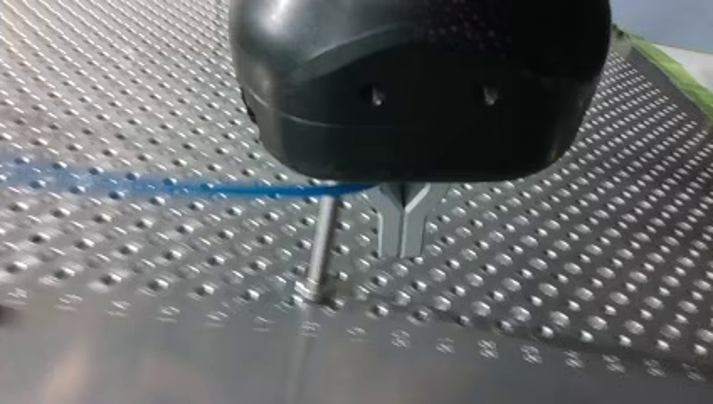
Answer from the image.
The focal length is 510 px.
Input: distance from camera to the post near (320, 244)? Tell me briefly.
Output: Relative to the camera, the post near (320, 244) sits at a depth of 221 mm.
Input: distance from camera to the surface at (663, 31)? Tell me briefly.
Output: Relative to the camera, the surface at (663, 31) sits at a depth of 824 mm.
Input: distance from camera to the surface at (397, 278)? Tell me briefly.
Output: Relative to the camera, the surface at (397, 278) sits at a depth of 257 mm.
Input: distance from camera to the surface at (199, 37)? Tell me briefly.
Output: Relative to the camera, the surface at (199, 37) sits at a depth of 474 mm.
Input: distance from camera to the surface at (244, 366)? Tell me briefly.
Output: Relative to the camera, the surface at (244, 366) sits at a depth of 201 mm.
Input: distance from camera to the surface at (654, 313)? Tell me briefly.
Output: Relative to the camera, the surface at (654, 313) sits at a depth of 268 mm.
